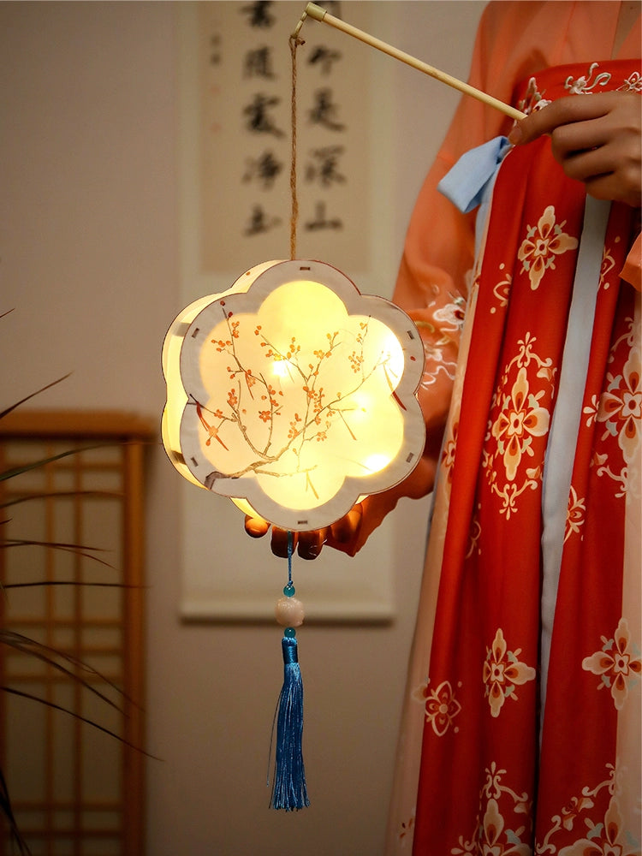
Prompt: Distance of the blue tassel near (290, 734) from camera < 0.39 meters?
Response: No.

Prompt: Estimate the camera's range to the hanging cord loop near (293, 163). Answer in a sentence.
Response: Along the camera's viewing axis, the hanging cord loop near (293, 163) is 0.88 meters out.

Prompt: please estimate depth for the flower-shaped lantern near (294, 394)
Answer in a sentence.
Response: The estimated depth of the flower-shaped lantern near (294, 394) from the camera is 0.84 meters.

Prompt: Could you tell me how far apart the hanging cord loop near (293, 163) and the flower-shaped lantern near (294, 394) really are? Answer in a sentence.
Response: Going straight from the hanging cord loop near (293, 163) to the flower-shaped lantern near (294, 394) covers 0.17 meters.

Prompt: Guess how far point (464, 693) is from the lens. Tell me briefly.
Response: The camera depth at point (464, 693) is 0.84 meters.

